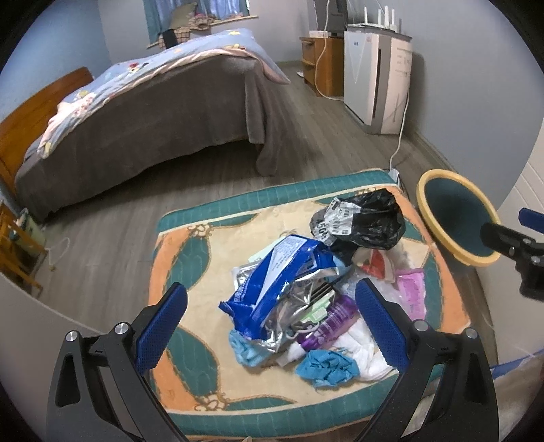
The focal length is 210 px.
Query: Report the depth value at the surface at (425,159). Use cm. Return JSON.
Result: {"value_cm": 80.9}
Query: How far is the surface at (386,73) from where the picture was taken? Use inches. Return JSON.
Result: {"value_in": 27.0}
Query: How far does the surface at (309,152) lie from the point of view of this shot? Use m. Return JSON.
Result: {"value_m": 0.885}
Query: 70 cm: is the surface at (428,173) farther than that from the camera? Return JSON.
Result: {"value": false}
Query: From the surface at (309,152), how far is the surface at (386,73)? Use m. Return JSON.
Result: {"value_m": 0.574}
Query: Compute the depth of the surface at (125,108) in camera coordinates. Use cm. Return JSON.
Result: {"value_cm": 57.0}
